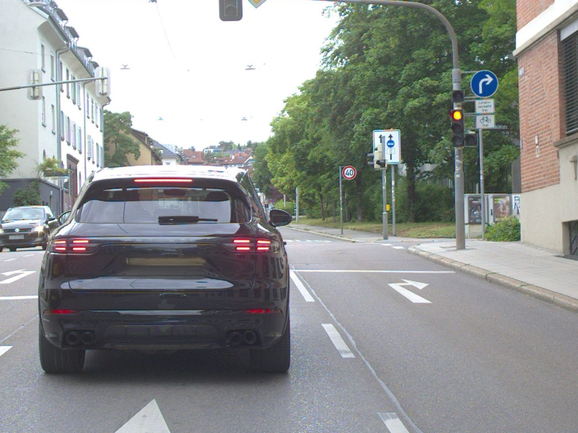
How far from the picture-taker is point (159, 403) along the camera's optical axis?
10.2 meters

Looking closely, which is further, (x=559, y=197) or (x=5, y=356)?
(x=559, y=197)

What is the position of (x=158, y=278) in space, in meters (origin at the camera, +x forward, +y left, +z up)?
(10.56, 0.95, -0.45)

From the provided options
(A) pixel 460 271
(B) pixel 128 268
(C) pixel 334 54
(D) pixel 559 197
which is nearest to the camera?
(B) pixel 128 268

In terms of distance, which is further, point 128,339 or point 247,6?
point 247,6

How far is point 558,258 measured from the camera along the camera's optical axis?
27452 mm

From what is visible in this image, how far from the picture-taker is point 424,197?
7344 cm

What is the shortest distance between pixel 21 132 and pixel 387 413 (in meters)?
56.8

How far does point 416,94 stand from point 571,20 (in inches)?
1036

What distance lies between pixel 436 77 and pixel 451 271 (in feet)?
104

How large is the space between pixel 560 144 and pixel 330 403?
1990 cm

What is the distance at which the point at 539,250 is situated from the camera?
98.9 ft

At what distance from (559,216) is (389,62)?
89.8 feet

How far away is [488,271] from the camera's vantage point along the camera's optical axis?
24.7 metres

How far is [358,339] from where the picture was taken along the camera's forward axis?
14.5 meters

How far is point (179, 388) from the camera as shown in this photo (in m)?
10.9

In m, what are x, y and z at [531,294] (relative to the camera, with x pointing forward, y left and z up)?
(20.72, -3.44, -1.10)

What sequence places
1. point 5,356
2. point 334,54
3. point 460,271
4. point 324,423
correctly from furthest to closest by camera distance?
point 334,54
point 460,271
point 5,356
point 324,423

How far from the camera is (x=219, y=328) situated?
10.6m

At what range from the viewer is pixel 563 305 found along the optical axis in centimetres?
1892

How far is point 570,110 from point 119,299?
1910 cm

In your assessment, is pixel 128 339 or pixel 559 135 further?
pixel 559 135

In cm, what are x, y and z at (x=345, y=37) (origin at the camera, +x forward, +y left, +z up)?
(7321, -283, 897)
